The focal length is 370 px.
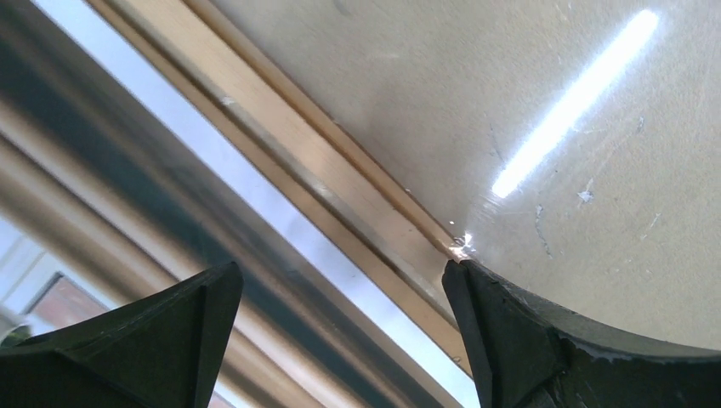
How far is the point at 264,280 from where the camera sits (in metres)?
0.19

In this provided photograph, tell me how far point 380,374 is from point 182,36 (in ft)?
0.64

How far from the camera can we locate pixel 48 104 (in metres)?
0.17

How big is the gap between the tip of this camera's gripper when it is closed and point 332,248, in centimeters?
3.6

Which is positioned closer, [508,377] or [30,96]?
[508,377]

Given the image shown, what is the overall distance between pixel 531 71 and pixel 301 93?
0.10 metres

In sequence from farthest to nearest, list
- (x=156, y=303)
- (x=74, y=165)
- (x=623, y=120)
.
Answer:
1. (x=74, y=165)
2. (x=623, y=120)
3. (x=156, y=303)

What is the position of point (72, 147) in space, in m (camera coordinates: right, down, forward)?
(-0.142, -0.029, 0.175)

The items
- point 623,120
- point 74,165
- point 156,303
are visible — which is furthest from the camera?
point 74,165

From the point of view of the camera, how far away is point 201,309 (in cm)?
11.3

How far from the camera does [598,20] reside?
14.3 centimetres

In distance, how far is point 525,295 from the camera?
103mm

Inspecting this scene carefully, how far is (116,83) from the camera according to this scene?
0.16 m

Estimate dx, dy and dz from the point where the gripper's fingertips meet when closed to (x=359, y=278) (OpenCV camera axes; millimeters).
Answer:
(4, 11, 40)

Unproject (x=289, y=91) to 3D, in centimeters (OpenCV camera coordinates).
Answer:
(-3.4, -5.1, 16.0)

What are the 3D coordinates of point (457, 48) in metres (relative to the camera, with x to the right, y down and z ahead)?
(0.038, -0.066, 0.150)

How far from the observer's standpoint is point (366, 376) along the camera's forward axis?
0.21 meters

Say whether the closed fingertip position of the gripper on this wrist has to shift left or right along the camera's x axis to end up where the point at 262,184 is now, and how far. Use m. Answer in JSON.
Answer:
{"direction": "left", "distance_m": 0.041}

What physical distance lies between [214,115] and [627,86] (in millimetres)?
178

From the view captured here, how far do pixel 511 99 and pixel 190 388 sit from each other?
15.9cm

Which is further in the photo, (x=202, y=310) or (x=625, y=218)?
(x=625, y=218)

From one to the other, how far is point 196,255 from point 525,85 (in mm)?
178

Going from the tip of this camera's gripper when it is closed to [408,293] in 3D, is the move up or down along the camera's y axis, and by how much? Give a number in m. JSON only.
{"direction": "down", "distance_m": 0.020}

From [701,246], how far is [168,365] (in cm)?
22.7

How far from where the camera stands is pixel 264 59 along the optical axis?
0.511ft

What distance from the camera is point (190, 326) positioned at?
0.11 meters
